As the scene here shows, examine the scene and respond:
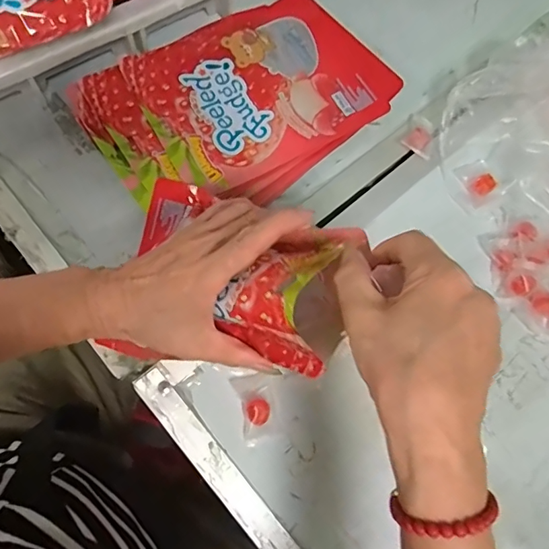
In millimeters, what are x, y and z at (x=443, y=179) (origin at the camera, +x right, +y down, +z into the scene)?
(169, -94, 473)

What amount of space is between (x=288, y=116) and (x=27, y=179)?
0.796 feet

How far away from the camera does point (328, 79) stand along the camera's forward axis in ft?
1.548

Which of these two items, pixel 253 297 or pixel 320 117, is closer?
pixel 253 297

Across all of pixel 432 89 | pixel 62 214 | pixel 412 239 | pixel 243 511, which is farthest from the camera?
pixel 432 89

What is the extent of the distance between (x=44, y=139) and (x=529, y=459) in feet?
1.751

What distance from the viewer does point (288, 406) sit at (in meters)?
0.402

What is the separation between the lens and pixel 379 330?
0.223 m

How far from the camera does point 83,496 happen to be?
36.3 cm

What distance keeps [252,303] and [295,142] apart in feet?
0.738

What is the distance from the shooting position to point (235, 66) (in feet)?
1.489

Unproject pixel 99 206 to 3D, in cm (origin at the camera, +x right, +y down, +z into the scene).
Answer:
(-15.7, -6.1, 42.5)

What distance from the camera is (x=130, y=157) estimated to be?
1.370 ft

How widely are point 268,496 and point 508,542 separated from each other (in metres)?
0.208

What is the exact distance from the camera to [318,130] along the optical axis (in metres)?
0.449

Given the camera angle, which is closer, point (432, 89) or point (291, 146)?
point (291, 146)

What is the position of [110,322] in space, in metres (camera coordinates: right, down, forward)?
(-0.102, 0.030, 0.295)

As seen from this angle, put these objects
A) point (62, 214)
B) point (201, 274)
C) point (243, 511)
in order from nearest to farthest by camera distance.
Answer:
point (201, 274) → point (243, 511) → point (62, 214)

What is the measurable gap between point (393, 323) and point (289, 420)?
0.683 ft

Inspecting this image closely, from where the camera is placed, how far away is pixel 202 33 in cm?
46.0

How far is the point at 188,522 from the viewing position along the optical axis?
0.516m

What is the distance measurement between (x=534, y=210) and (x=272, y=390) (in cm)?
31.6

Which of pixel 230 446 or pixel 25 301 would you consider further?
pixel 230 446
